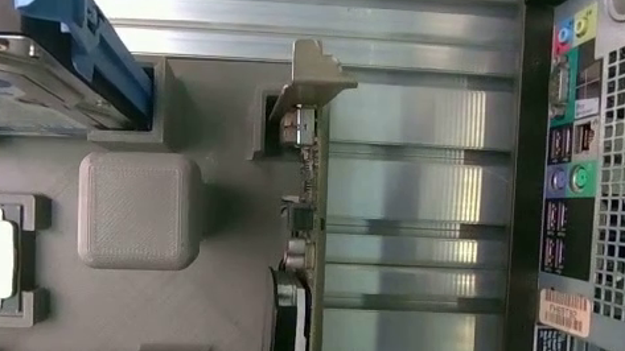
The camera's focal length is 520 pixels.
In reality, the grey block at x=140, y=213 is 3.0 centimetres wide.
The grey block at x=140, y=213 appears at a camera distance of 12.6 centimetres.
